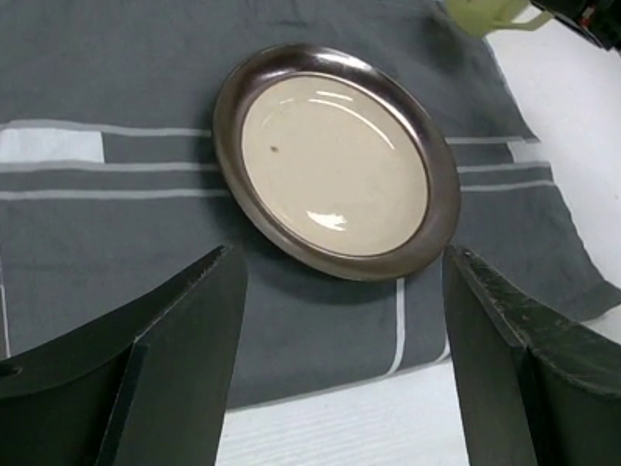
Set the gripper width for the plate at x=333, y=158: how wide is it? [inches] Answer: It measures about 8.6 inches.
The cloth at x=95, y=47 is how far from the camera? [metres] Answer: Roughly 0.455 metres.
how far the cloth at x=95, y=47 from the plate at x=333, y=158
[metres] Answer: It comes to 0.202 metres.
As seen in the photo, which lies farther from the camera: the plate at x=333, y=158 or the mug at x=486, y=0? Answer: The mug, I'd say.
